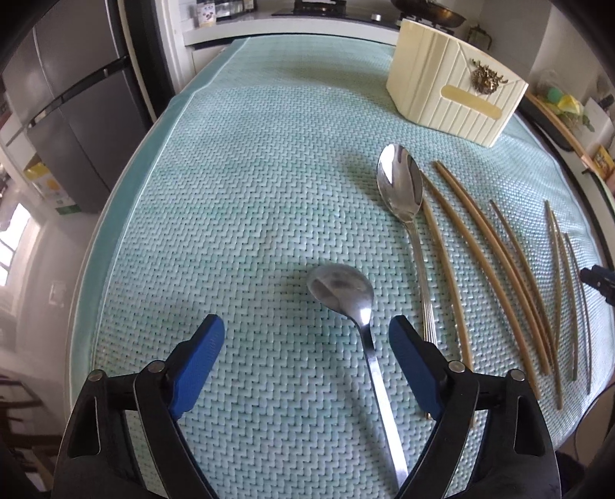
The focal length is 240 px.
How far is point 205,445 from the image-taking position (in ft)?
0.30

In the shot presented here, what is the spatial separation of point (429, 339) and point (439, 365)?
0.06m

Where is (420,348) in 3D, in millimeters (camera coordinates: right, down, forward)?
(46, 38, 81)

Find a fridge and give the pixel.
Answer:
(69, 96)

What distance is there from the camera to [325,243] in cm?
15.5

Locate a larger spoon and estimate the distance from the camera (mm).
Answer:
[404,200], 163 mm

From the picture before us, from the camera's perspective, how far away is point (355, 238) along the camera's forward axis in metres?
0.16

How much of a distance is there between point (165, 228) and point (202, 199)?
3.6 cm

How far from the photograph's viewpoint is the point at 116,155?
0.68m

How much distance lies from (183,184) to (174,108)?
15.9 centimetres

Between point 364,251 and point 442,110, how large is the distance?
0.21 metres

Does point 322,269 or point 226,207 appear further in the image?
point 226,207

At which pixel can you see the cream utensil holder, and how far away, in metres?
(454, 96), 0.185 metres

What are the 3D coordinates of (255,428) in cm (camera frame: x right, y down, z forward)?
(-2.7, 9.4, 10.1)

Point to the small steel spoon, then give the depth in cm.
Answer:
(358,319), 12.3 cm

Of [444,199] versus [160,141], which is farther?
[160,141]

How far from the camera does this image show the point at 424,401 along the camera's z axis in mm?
67

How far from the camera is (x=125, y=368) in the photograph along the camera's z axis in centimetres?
10.5

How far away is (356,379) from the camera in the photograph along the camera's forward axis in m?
0.12

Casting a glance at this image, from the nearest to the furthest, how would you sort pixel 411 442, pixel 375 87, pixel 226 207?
1. pixel 411 442
2. pixel 226 207
3. pixel 375 87

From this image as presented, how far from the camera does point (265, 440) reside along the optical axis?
9.8 cm
